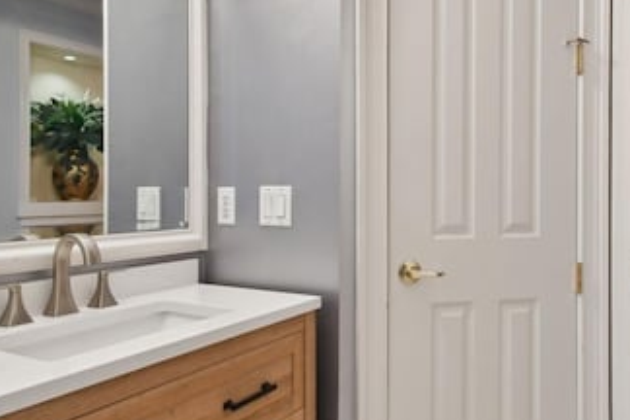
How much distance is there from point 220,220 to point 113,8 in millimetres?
679

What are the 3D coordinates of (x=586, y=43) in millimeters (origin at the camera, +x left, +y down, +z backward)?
(-807, -494, -1575)

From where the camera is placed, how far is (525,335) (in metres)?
1.61

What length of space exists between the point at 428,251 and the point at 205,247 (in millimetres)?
704

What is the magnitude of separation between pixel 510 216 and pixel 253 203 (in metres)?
0.76

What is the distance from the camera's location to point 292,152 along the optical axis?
161 cm

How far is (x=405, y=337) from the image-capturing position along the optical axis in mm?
1578

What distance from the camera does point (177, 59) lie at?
1.74m

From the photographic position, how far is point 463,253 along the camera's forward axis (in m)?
1.58

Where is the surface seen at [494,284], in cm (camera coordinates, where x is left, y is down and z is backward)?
(-52, 21, -159)

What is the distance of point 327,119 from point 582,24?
0.82 metres

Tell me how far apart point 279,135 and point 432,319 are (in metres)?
0.69

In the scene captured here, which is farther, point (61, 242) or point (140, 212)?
point (140, 212)

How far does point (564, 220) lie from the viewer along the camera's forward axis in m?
1.61

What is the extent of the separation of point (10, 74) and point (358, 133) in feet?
2.78

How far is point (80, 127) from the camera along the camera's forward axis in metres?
1.53

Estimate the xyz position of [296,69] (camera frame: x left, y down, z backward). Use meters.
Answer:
(0.05, -0.40, -1.59)

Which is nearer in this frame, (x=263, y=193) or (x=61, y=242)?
(x=61, y=242)

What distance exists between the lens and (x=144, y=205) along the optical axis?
167 cm

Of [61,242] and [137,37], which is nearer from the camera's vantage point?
[61,242]

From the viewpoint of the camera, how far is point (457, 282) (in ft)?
5.19
